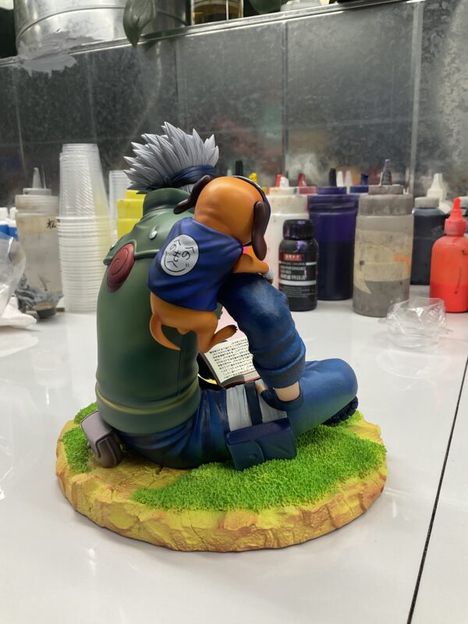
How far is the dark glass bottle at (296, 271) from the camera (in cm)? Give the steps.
Edges: (298, 218), (298, 311)
Actual size: about 11.7 cm
Apparent size = 311 - 218 = 93 px
Focal length: about 520 px
Depth = focal length * actual size / apparent size = 520 * 11.7 / 93 = 65.4 cm
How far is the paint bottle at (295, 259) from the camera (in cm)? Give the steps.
Edges: (299, 219), (296, 311)
Actual size: about 11.7 cm
Apparent size = sqrt((299 - 296)^2 + (311 - 219)^2) = 92 px
Depth = focal length * actual size / apparent size = 520 * 11.7 / 92 = 66.1 cm
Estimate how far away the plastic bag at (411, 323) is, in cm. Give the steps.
Edges: (384, 323), (446, 323)
Actual size: about 6.3 cm
Apparent size = 446 - 384 = 62 px
Depth = focal length * actual size / apparent size = 520 * 6.3 / 62 = 52.8 cm
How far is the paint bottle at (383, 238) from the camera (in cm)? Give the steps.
Edges: (387, 159), (377, 318)
Actual size: about 19.0 cm
Apparent size = sqrt((387 - 377)^2 + (318 - 159)^2) = 159 px
Depth = focal length * actual size / apparent size = 520 * 19.0 / 159 = 62.1 cm
